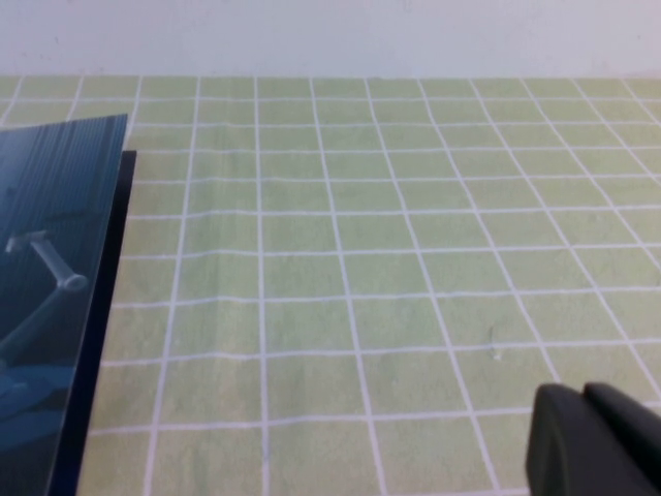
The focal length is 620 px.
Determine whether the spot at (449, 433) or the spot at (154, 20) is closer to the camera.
The spot at (449, 433)
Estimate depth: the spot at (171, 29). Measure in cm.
52.4 centimetres
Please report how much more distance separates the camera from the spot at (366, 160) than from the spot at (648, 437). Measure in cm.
36.6 centimetres
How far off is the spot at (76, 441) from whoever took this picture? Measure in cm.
27.0 centimetres
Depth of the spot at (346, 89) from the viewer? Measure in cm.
54.9 centimetres
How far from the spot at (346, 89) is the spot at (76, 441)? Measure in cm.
38.0 centimetres
